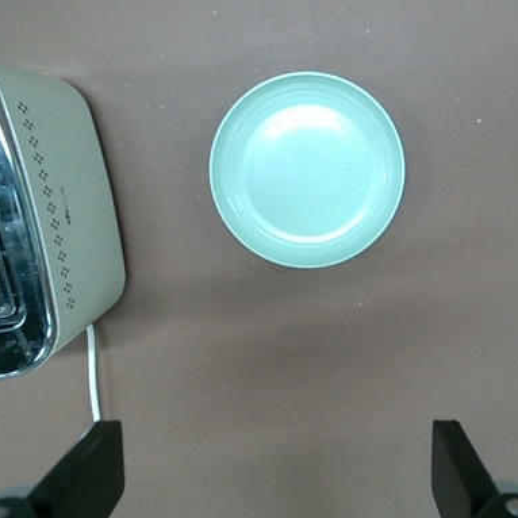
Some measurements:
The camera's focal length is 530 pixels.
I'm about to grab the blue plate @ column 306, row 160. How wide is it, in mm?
199 mm
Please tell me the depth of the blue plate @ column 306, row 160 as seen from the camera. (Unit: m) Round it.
0.55 m
